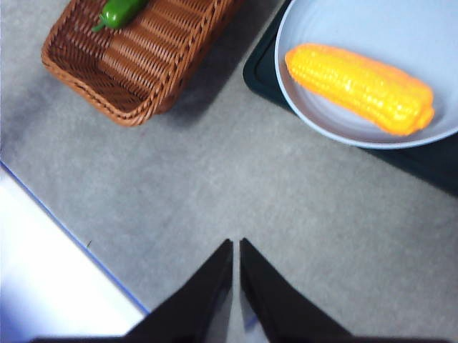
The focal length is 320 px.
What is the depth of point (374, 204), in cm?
28.3
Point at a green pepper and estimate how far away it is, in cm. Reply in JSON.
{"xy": [118, 11], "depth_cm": 38.1}
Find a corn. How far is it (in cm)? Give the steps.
Location: (361, 85)
Endpoints: (293, 48), (431, 121)
Size in pixels = sqrt((431 - 293)^2 + (121 - 48)^2) = 156 px
Actual size ≈ 13.3 cm
Depth = focal length * actual size / size in pixels = 320 * 13.3 / 156 = 27.3 cm
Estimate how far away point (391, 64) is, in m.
0.30
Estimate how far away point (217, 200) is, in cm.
33.1
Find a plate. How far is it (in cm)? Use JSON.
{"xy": [322, 35], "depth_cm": 32.9}
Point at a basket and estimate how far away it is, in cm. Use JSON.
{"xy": [142, 61], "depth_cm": 39.3}
